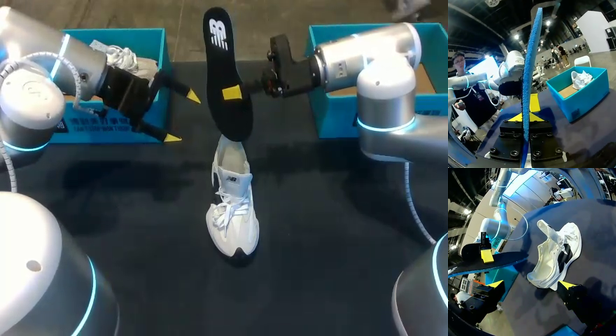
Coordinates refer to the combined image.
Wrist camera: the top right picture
<question>Where along the depth axis is the spot at pixel (537, 77), counting from the camera?</question>
<answer>3.08 m</answer>
<question>how about the spot at pixel (555, 78), is it farther than 0.3 m from the camera</question>
<answer>Yep</answer>
<question>Let me know the depth of the insole near (530, 60).</question>
<answer>0.06 m</answer>
